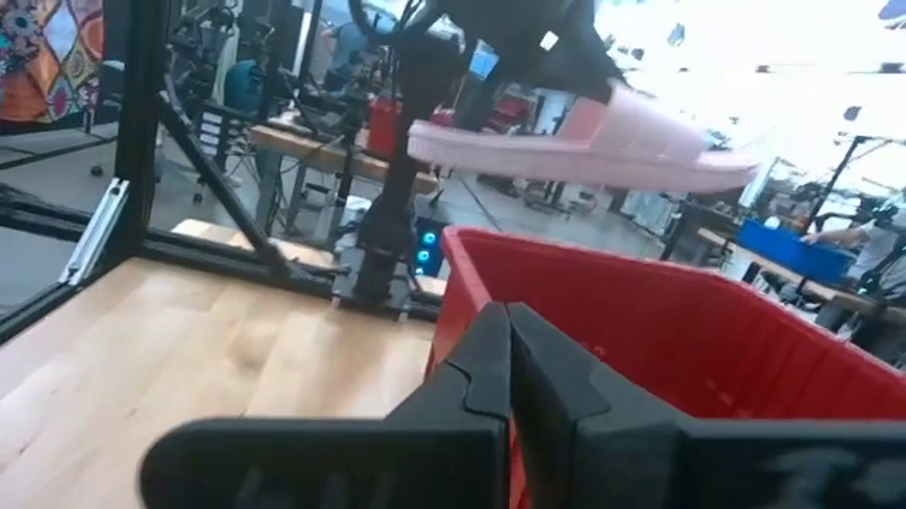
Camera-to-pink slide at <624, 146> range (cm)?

30.7cm

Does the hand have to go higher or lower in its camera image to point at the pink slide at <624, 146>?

Up

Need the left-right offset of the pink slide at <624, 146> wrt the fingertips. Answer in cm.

Right: 10.4cm

